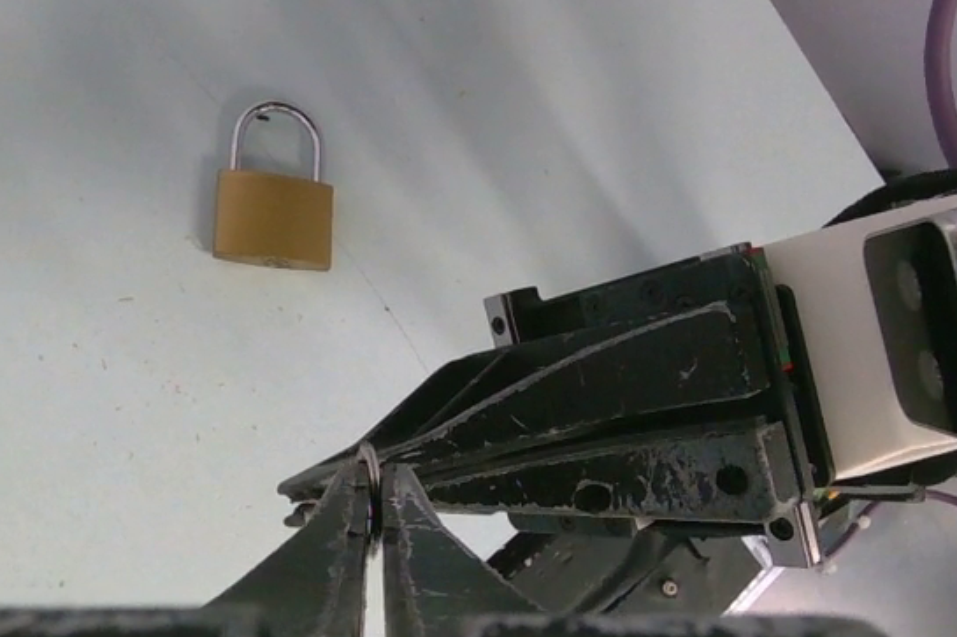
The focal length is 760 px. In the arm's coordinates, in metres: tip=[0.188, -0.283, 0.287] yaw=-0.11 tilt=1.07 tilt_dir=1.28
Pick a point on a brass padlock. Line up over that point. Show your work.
Brass padlock: at (273, 220)
Going straight down, the gripper lands at: (219, 507)
Error right in the picture: about 0.022 m
Error up in the picture: about 0.158 m
Picture right, in the arm's axes = (cos(yaw), sin(yaw)) = (cos(-0.11), sin(-0.11)) = (0.994, -0.110)
Picture up, in the arm's axes = (-sin(yaw), cos(yaw)) = (0.110, 0.994)
Move = error right * picture right + error up * picture up = 0.022 * (0.994, -0.110) + 0.158 * (0.110, 0.994) = (0.039, 0.155) m
Target = tip + move = (0.188, -0.283) + (0.039, 0.155) = (0.227, -0.128) m
Length of the move = sqrt(0.039^2 + 0.155^2) = 0.160 m
Lined up already (within 0.02 m)? 0.160 >= 0.02, so no
